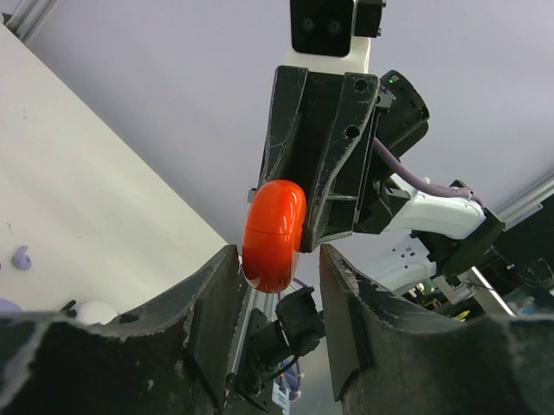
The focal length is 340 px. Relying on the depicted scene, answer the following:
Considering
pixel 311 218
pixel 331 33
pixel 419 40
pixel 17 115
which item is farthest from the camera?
pixel 419 40

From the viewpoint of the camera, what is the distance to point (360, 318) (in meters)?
0.074

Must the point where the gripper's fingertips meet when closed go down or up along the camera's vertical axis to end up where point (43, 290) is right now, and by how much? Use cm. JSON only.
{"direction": "down", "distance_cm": 7.3}

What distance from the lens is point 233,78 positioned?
2.398ft

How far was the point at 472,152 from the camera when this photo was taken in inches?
29.67

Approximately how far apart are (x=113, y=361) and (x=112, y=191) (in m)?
0.603

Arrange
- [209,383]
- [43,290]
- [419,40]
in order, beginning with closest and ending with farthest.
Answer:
[209,383] < [43,290] < [419,40]

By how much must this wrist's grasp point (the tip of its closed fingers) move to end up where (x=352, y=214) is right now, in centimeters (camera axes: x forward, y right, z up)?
(6.9, 4.8, 1.4)

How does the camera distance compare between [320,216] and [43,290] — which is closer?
[320,216]

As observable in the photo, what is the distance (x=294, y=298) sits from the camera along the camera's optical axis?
1.791 feet

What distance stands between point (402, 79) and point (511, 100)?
58.9 cm

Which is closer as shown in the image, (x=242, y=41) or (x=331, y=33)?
(x=331, y=33)

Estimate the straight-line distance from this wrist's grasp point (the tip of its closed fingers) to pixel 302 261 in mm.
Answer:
740

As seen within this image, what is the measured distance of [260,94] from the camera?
2.428 ft

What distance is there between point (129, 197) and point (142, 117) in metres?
0.252

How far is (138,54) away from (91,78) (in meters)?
0.124

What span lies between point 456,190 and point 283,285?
1.299ft

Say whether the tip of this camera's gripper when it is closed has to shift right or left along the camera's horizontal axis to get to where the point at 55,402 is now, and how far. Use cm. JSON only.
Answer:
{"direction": "left", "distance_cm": 1.9}

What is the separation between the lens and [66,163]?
53.1 centimetres

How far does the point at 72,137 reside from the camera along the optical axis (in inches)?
23.09

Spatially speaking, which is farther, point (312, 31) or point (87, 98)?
point (87, 98)

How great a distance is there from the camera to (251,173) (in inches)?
31.59

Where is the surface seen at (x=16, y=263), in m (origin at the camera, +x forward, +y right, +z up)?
(0.361, -0.287, -0.061)

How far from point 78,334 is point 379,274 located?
1.742ft

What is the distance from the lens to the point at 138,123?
2.535 ft

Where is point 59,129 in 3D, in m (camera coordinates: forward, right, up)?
(0.575, -0.384, 0.134)

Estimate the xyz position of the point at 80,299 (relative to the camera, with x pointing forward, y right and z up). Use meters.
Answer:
(0.396, -0.239, -0.110)
